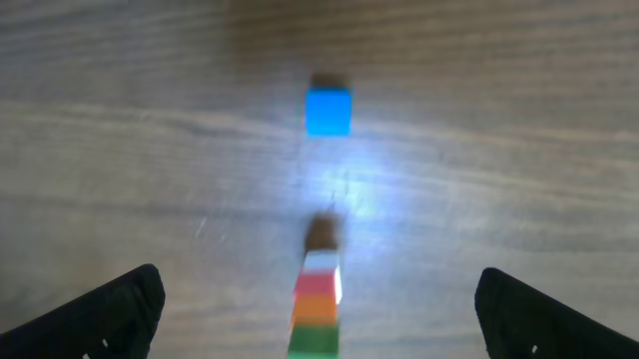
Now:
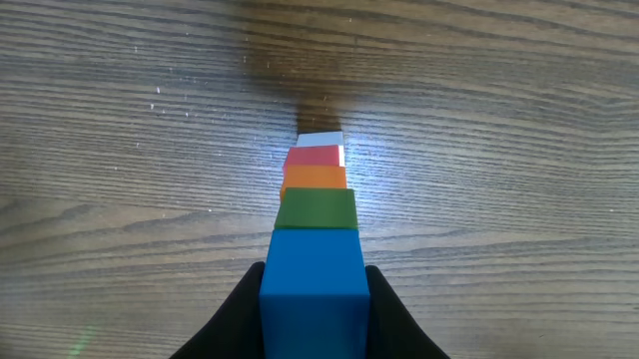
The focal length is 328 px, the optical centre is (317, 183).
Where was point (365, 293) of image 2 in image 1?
on the gripper
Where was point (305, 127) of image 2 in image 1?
[310, 246]
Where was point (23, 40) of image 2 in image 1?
[112, 186]
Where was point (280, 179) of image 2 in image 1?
[291, 283]
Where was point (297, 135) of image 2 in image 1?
[305, 250]
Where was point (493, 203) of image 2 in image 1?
[461, 304]
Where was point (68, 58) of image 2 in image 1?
[141, 198]
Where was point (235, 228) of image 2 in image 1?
[256, 317]
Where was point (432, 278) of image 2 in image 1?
out of view
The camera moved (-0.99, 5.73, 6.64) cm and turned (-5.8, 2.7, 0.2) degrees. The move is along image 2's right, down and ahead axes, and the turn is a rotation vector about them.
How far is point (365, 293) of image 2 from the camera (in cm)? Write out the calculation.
In image 1: it moves with the camera, so can't triangulate
Depth by eye ≈ 7.7 cm
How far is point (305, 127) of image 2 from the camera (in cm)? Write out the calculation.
In image 1: (310, 246)
Lens distortion: small
Without the rotation = (310, 246) rotated by (5.8, -2.7, -0.2) degrees = (295, 212)
Parallax in y = 212 - 127 = 85 px
Pixels from centre = 212 - 183 = 29 px
Depth = (focal length × move down - pixels from centre × move ahead) / parallax = (328 × 5.73 - 29 × 6.64) / 85 = (1879.44 - 192.56) / 85 = 1686.88 / 85 = 19.8 cm
